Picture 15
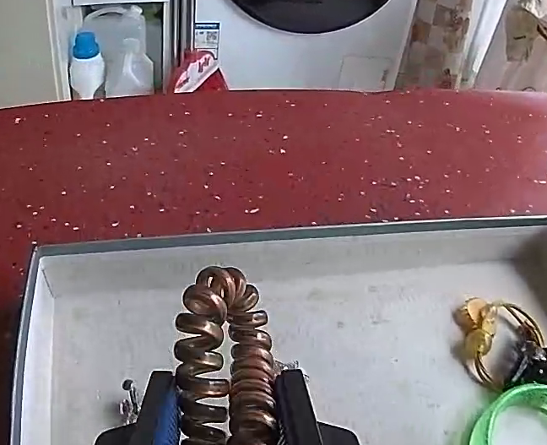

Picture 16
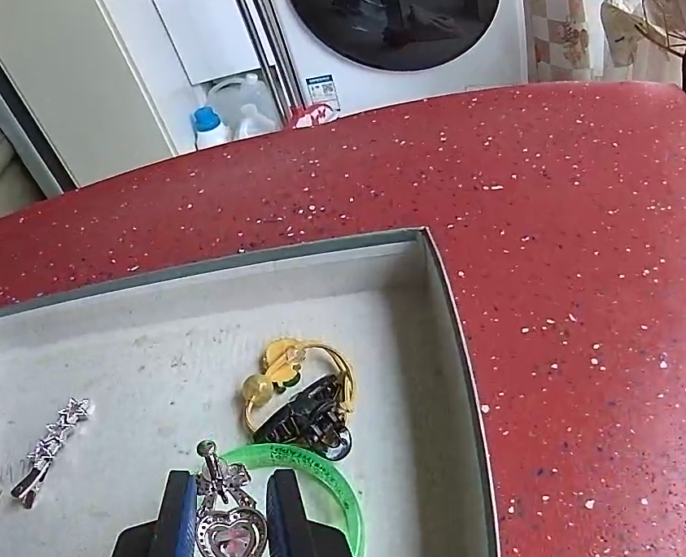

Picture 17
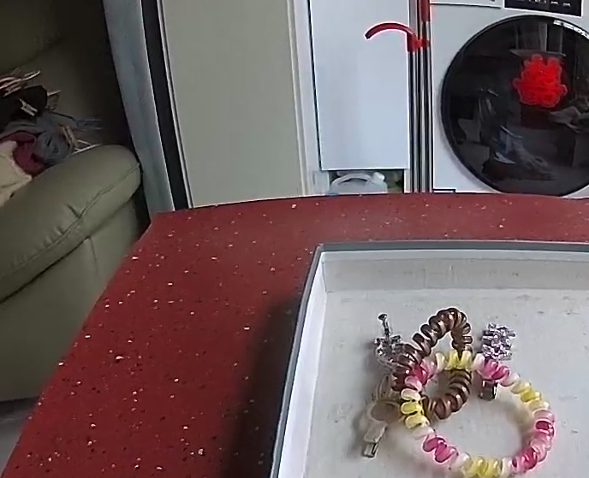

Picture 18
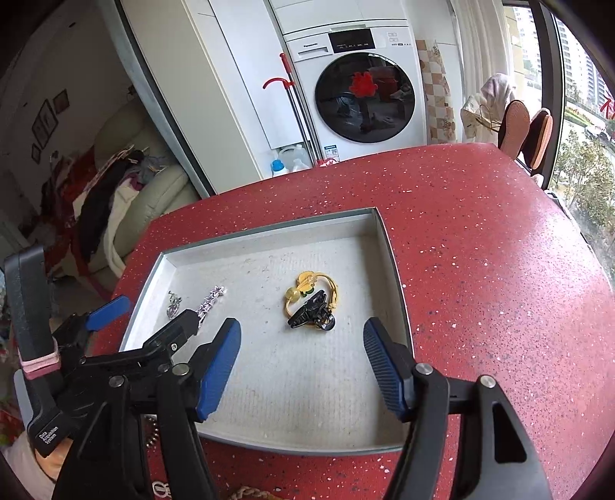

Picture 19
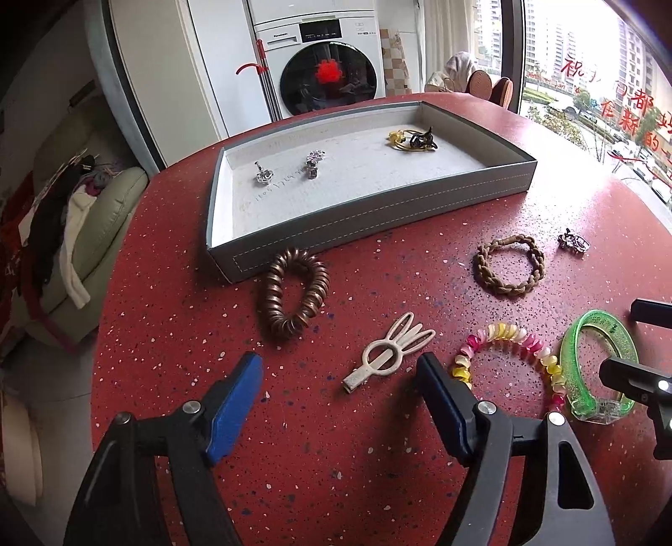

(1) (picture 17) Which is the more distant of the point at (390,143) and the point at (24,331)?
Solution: point at (390,143)
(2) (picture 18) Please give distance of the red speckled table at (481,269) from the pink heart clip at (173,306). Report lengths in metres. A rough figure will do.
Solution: 0.34
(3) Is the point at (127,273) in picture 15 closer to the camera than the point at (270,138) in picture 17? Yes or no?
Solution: yes
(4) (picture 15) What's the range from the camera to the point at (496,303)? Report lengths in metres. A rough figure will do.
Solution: 0.25
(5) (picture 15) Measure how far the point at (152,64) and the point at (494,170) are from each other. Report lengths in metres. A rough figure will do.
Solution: 0.96
